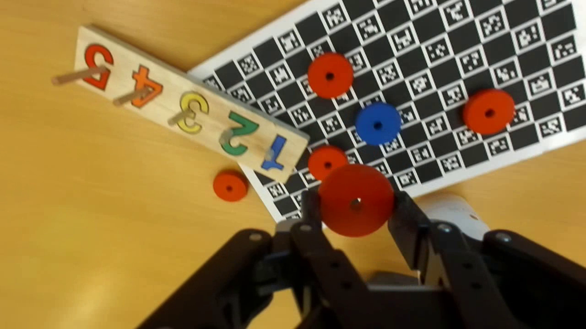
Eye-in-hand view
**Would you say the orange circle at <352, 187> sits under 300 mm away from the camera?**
Yes

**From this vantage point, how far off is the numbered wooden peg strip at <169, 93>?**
293 mm

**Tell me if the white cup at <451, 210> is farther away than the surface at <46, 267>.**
No

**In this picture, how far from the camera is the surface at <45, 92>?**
325 mm

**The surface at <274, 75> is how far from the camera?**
286 mm

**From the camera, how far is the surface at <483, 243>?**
121 mm

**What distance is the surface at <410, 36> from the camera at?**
259 mm

